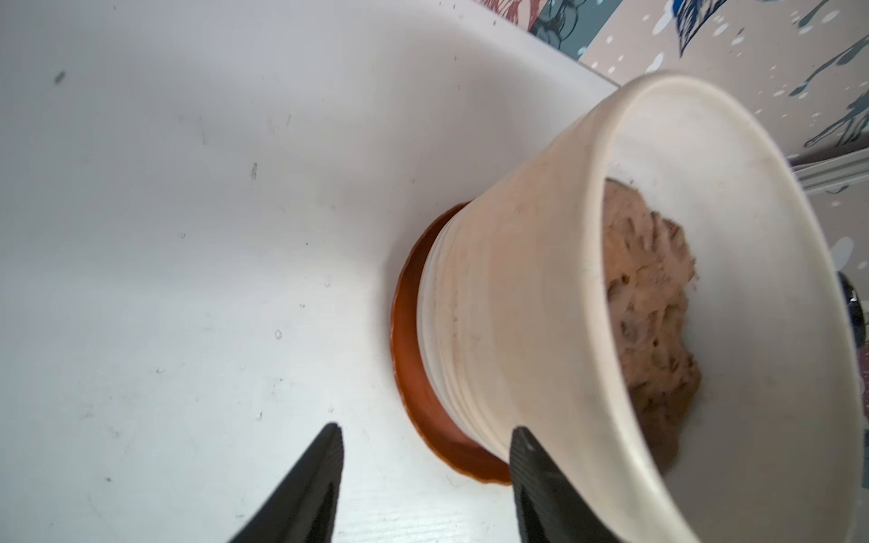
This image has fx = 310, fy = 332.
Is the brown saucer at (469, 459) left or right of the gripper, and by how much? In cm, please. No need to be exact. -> right: 3 centimeters
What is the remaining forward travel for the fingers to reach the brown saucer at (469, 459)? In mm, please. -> roughly 85 millimeters
